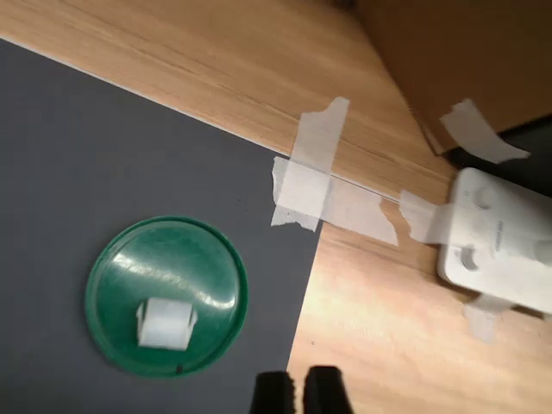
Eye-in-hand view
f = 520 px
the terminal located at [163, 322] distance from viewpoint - 27.5 centimeters
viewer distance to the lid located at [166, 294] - 29.2 centimeters
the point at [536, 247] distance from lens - 38.3 centimeters
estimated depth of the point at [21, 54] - 28.7 centimeters
